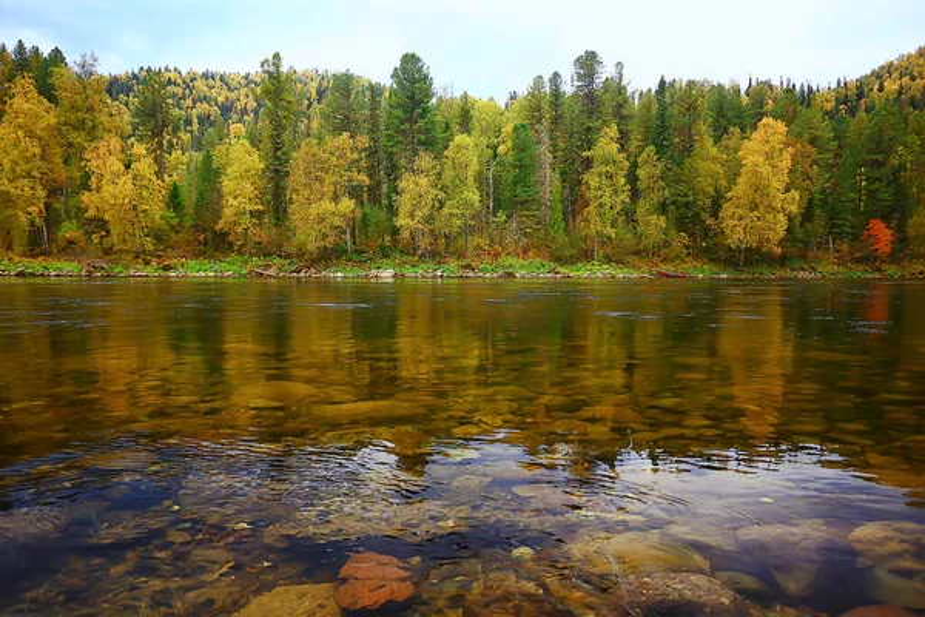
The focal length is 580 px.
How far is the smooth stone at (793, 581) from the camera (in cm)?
357.3
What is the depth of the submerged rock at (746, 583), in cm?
352.9
